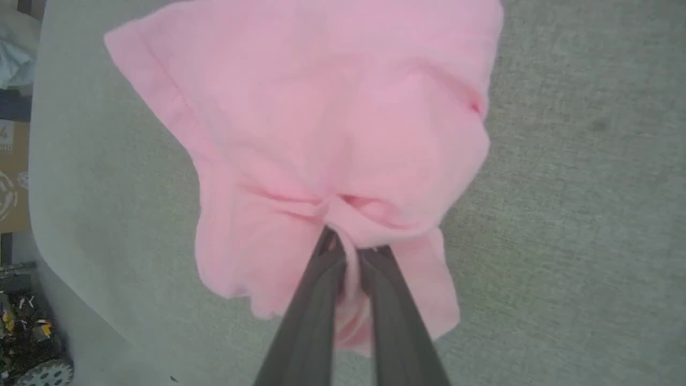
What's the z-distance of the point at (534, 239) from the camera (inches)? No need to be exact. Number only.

5

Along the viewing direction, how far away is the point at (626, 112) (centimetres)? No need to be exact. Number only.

11

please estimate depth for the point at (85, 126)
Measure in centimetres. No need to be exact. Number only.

25

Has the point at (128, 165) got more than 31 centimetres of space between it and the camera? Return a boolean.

False

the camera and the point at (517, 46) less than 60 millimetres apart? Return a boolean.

False

